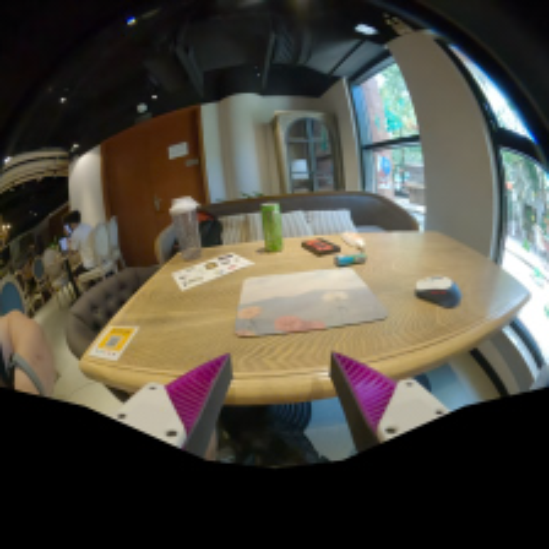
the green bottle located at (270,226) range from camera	0.65 m.
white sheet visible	Yes.
